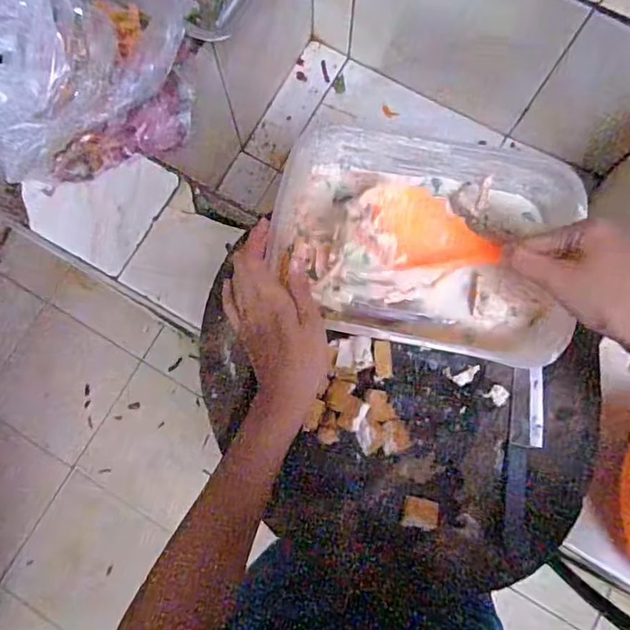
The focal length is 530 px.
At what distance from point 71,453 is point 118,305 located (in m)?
0.367

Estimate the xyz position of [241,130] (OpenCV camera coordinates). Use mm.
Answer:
(-115, -287, 819)

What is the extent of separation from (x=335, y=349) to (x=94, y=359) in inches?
39.07

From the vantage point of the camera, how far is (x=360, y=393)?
461mm

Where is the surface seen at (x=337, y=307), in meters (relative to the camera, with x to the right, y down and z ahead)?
(0.019, -0.006, 0.449)

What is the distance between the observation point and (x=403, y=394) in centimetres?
46.6

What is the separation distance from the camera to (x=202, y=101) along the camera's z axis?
0.658 m

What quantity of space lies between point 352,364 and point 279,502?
0.125 meters

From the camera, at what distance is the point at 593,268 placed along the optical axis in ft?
1.046

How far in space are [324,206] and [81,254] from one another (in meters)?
0.257

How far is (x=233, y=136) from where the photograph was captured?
80.1cm

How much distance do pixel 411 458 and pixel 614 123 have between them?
56.7 cm

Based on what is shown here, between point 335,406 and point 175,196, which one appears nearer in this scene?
point 335,406

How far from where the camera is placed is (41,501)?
1241 millimetres

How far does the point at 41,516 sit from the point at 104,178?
39.61 inches

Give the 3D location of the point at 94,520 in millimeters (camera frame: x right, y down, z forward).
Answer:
(-525, 487, 1257)

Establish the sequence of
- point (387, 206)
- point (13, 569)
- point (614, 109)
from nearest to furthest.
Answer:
point (387, 206) < point (614, 109) < point (13, 569)

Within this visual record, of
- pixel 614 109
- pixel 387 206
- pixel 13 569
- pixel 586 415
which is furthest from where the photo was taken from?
pixel 13 569

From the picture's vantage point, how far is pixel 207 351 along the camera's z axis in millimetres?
460

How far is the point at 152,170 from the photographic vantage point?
0.554 metres

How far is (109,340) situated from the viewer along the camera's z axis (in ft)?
4.224

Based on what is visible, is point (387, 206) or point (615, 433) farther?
point (615, 433)
